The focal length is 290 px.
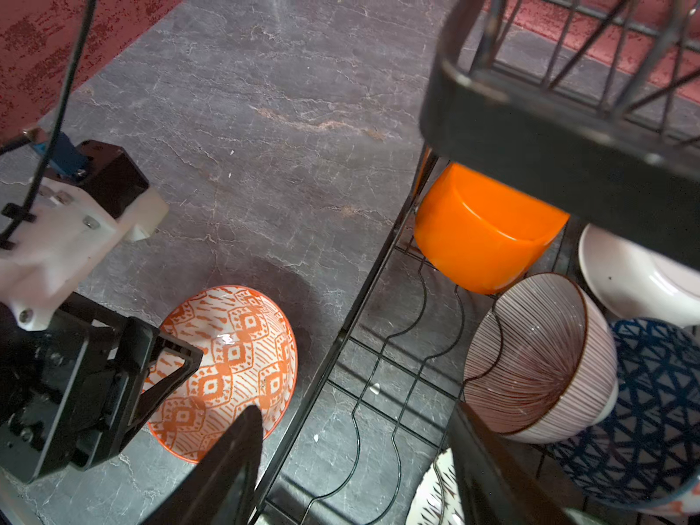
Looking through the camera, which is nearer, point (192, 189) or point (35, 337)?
point (35, 337)

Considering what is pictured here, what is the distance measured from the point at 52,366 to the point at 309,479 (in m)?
0.19

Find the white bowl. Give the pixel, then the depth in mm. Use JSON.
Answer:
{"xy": [646, 281], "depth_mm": 216}

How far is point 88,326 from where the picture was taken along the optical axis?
14.0 cm

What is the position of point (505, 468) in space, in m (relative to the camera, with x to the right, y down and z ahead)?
(0.037, 0.045, 0.070)

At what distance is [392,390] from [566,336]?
144 millimetres

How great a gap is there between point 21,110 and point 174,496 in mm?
572

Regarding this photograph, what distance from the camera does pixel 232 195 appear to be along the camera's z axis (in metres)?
0.33

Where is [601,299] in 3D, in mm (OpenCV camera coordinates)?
(220, 29, 255)

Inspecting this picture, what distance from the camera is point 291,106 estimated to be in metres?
0.36

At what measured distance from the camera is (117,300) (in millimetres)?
295

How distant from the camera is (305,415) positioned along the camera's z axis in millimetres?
252

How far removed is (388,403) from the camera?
0.26 m

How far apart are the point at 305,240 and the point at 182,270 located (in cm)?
12.8

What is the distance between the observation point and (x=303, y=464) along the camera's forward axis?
24.8 cm

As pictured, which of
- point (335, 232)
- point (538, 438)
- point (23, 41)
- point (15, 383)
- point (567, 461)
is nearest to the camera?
point (15, 383)

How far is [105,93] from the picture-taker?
37.8cm

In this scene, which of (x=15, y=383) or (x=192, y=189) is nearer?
(x=15, y=383)
